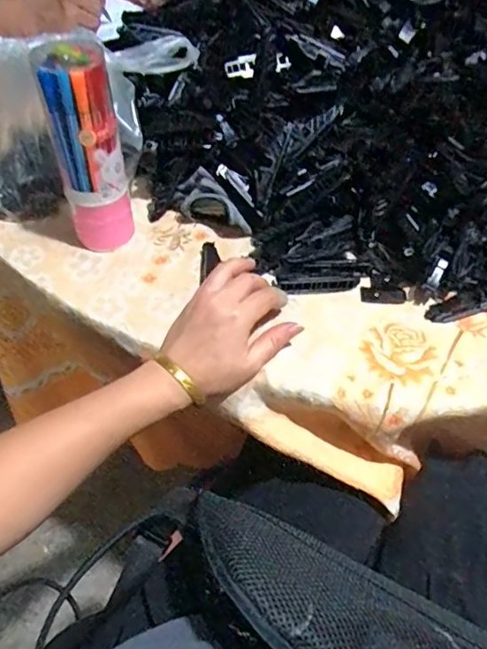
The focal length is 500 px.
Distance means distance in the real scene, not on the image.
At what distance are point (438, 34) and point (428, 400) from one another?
0.350 m

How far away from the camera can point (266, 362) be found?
413 mm

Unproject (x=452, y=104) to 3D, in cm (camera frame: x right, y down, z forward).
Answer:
(19.4, -20.4, 47.3)

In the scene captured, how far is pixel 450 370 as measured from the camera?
0.430m

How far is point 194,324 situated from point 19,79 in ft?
1.023

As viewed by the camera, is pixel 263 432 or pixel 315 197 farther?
pixel 315 197

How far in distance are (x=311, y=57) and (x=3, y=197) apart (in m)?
0.352

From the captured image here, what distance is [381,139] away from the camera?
1.627ft

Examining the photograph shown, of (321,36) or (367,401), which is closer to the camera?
(367,401)

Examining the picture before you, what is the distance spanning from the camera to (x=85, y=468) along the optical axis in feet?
1.215

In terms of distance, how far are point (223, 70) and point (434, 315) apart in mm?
332

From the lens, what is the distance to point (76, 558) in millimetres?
1016

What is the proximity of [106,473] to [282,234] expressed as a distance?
28.75 inches

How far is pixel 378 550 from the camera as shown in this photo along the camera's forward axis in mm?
467

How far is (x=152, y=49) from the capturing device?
0.508 metres

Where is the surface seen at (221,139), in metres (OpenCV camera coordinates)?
(-0.023, -0.193, 0.521)

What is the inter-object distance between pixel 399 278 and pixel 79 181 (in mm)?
316

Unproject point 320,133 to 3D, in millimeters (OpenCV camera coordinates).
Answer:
(77, -192, 506)

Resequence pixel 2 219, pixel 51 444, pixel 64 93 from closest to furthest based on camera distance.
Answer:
pixel 51 444 → pixel 64 93 → pixel 2 219

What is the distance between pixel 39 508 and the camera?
35.5 centimetres

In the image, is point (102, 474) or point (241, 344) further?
point (102, 474)

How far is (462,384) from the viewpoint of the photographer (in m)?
0.422

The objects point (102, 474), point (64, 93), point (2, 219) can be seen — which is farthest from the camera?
point (102, 474)
